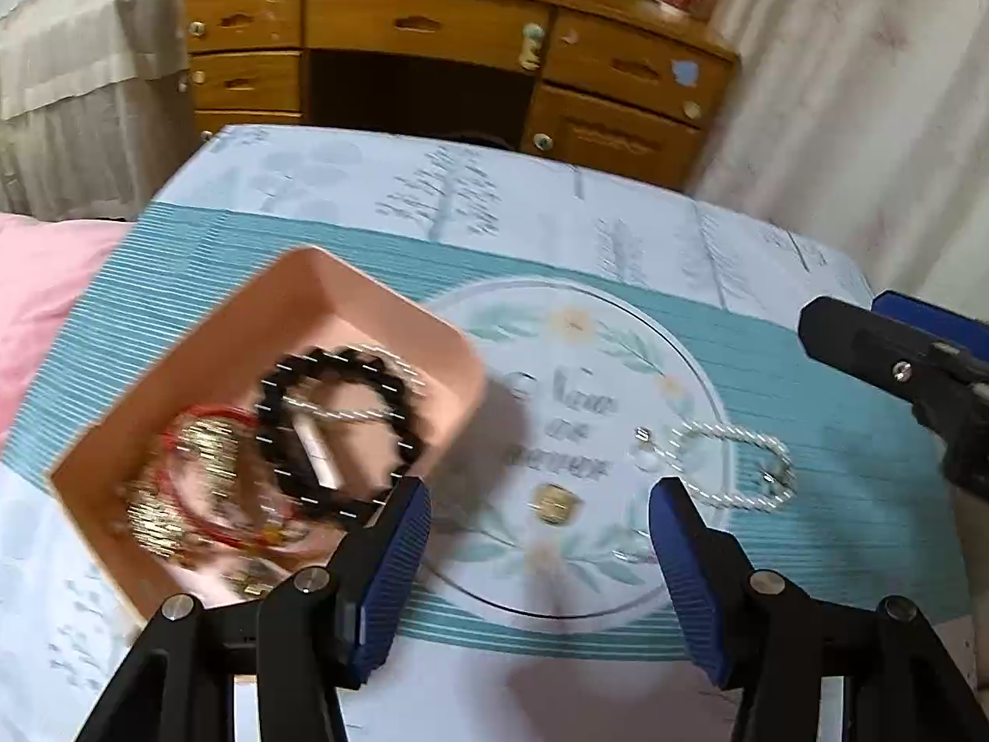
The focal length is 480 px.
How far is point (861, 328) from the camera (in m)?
0.102
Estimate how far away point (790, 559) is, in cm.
21.7
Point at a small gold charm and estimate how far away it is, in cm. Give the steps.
Pixel: (555, 505)
Endpoints: (533, 493), (574, 516)
Size in pixels = sqrt((574 - 533)**2 + (516 - 493)**2) = 47 px
Physical size ~ 2.2 cm
Depth = focal length * physical size / size in pixels = 480 * 2.2 / 47 = 22.5 cm
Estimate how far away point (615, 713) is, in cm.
16.1
